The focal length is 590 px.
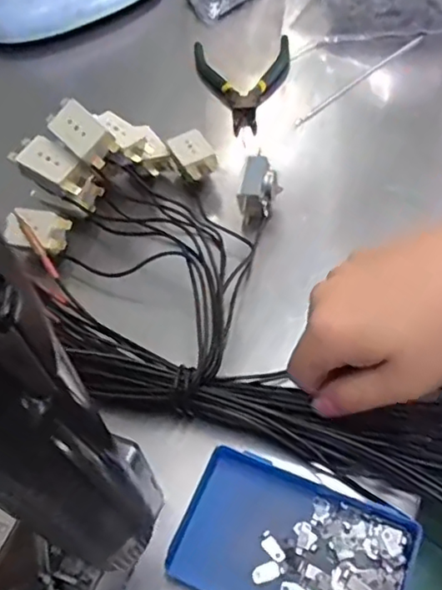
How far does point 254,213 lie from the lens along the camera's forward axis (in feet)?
1.431

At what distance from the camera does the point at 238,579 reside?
11.50 inches

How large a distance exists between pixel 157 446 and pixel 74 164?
199 mm

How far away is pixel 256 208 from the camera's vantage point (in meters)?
0.434

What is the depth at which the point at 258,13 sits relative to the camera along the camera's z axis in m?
0.642

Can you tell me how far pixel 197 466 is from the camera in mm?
350

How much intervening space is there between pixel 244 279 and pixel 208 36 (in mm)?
329

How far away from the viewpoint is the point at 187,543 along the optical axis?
0.299 meters

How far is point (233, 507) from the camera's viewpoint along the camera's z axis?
309 mm

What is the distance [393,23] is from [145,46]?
0.254 metres

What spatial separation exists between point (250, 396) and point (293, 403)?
0.083 ft

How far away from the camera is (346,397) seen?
0.977 ft

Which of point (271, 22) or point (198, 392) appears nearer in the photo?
point (198, 392)

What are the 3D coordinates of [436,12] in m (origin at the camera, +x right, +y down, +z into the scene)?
(0.211, -0.276, 0.568)

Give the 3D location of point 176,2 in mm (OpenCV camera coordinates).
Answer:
(-47, -311, 634)

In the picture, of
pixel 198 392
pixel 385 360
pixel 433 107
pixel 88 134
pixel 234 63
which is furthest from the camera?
pixel 234 63

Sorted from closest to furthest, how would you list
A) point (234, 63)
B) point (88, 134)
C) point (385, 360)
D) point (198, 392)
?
point (385, 360)
point (198, 392)
point (88, 134)
point (234, 63)

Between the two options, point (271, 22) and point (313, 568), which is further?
point (271, 22)

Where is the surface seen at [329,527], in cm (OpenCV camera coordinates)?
(5.7, 12.1, 30.2)

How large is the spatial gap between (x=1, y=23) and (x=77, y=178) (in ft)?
0.937

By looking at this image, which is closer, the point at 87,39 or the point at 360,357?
the point at 360,357

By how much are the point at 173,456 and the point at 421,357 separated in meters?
0.165

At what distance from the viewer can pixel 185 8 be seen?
63.1cm
